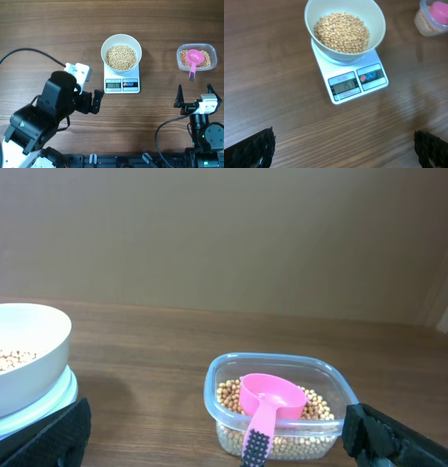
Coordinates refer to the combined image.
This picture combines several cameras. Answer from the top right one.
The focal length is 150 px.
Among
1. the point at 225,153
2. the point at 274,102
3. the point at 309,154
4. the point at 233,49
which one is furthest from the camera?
the point at 233,49

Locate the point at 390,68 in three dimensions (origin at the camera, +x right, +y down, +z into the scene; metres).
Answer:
(0.149, -0.043, 0.404)

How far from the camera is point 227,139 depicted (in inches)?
12.41

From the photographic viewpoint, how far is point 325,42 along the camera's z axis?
13.30 inches

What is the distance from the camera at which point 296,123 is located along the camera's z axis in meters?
0.337

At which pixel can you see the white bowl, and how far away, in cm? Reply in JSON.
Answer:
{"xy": [376, 25], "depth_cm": 34.2}

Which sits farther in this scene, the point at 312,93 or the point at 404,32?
the point at 404,32

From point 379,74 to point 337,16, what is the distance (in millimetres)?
176

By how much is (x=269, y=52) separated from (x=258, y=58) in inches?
1.08

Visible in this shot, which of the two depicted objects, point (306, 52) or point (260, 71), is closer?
point (260, 71)

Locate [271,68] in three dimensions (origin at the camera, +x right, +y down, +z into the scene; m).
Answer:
(-0.149, -0.035, 0.367)

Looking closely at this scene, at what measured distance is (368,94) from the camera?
1.226 ft

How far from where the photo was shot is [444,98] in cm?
39.5

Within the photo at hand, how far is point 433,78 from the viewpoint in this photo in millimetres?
409

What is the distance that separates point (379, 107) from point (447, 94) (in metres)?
0.211

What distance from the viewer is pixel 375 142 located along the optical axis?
0.342 metres

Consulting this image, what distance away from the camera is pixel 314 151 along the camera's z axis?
1.064 feet

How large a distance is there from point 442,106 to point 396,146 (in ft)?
0.573
